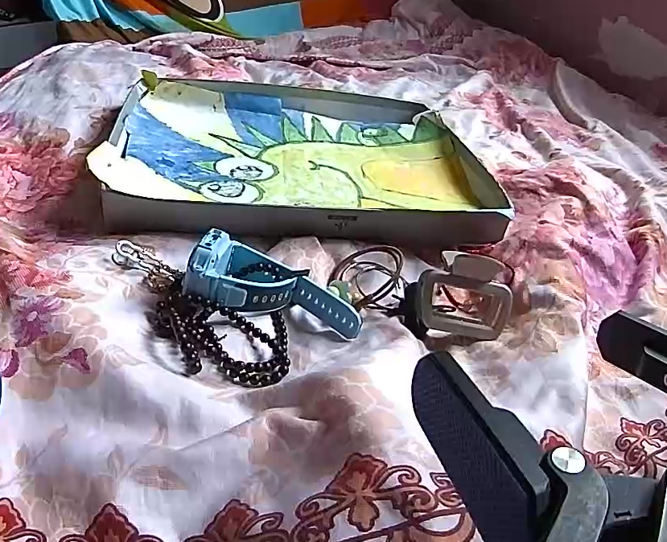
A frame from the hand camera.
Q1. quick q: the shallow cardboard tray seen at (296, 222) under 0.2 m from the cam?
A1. nope

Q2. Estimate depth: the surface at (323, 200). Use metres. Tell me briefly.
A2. Somewhere near 0.432 m.

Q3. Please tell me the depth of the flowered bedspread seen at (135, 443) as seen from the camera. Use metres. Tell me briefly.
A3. Somewhere near 0.195 m.

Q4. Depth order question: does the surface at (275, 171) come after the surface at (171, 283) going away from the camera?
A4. yep

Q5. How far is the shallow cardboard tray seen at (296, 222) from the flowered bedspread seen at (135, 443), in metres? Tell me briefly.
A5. ~0.215 m

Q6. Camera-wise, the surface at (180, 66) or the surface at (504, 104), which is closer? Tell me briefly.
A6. Looks like the surface at (180, 66).

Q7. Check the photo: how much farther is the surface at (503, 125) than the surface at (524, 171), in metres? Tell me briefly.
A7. Looks like 0.304 m.

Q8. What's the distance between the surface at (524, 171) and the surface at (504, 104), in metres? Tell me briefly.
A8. Around 0.452 m.

